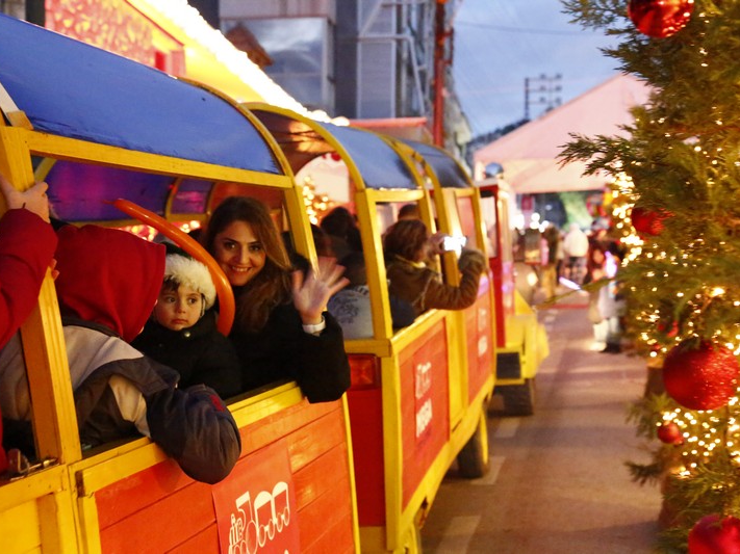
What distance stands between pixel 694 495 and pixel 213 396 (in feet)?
4.58

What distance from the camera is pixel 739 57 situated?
2453mm

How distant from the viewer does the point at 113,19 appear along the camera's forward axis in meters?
8.43

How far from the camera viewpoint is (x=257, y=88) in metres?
11.0

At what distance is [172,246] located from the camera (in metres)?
3.29

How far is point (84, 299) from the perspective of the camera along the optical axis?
98.7 inches

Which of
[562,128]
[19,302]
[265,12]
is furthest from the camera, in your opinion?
[265,12]

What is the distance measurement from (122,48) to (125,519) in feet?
22.3

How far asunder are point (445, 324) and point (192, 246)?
3181mm

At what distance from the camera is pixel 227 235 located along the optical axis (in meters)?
3.98

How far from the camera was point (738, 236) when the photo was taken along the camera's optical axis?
2.53 metres

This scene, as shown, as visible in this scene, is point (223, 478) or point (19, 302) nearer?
point (19, 302)

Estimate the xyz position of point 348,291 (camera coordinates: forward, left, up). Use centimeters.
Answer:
(501, 11, -7)

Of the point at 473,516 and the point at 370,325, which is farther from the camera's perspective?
the point at 473,516

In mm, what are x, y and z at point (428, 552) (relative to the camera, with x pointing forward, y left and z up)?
(5913, -340, -1609)

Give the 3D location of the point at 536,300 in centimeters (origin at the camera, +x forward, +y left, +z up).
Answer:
(2276, -375, -54)

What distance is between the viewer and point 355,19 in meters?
33.4

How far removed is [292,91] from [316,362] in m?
28.2

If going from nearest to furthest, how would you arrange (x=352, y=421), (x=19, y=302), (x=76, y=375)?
(x=19, y=302), (x=76, y=375), (x=352, y=421)

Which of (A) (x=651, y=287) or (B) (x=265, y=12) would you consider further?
(B) (x=265, y=12)

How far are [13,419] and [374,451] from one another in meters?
2.38

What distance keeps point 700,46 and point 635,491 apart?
481cm

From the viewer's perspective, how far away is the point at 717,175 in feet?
8.08
